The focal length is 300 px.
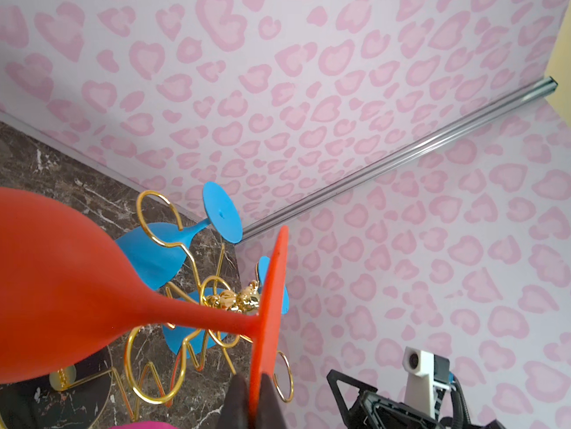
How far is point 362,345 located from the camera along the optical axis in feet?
2.74

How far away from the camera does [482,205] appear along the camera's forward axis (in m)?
0.83

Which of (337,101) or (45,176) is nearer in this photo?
(45,176)

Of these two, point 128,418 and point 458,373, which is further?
point 458,373

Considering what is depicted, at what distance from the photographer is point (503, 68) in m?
0.78

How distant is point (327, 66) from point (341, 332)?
2.126 feet

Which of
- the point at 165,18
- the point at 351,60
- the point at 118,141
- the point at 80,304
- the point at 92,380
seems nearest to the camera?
the point at 80,304

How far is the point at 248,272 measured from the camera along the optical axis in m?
1.03

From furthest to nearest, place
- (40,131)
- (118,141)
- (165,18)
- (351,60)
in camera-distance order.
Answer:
1. (351,60)
2. (118,141)
3. (40,131)
4. (165,18)

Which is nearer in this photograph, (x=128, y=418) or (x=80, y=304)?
(x=80, y=304)

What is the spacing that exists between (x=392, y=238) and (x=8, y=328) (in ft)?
2.93

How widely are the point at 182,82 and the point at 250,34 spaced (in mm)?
146

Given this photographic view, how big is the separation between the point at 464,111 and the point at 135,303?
968 millimetres

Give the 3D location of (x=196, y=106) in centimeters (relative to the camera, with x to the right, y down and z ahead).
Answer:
(-18.3, -20.2, 58.2)

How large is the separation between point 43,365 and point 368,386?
0.44m

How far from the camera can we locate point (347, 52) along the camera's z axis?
607 mm

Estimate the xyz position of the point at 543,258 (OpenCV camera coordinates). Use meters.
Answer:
(0.581, 0.096, 0.755)

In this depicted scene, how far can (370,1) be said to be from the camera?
0.54 meters

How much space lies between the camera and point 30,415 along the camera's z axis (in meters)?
0.31

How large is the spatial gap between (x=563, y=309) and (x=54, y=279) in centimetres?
93.2

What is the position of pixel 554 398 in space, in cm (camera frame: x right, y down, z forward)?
(54.6, 35.4, 67.6)

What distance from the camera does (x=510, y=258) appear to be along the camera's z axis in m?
0.78

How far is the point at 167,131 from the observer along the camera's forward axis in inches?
23.89
